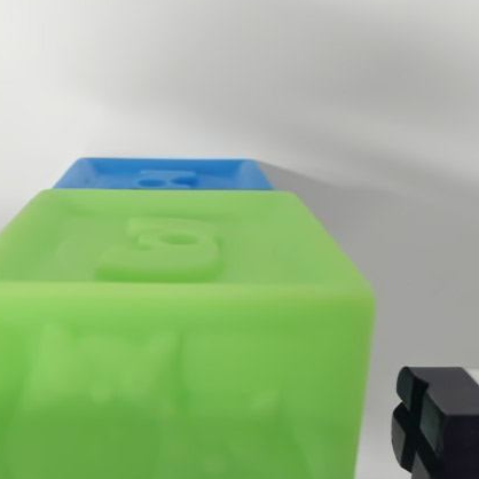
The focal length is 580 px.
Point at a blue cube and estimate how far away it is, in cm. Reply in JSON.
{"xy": [124, 173], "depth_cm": 15.9}
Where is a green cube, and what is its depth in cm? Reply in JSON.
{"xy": [164, 345], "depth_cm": 7.6}
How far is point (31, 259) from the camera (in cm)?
8.4
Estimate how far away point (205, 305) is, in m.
0.074
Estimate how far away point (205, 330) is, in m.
0.075
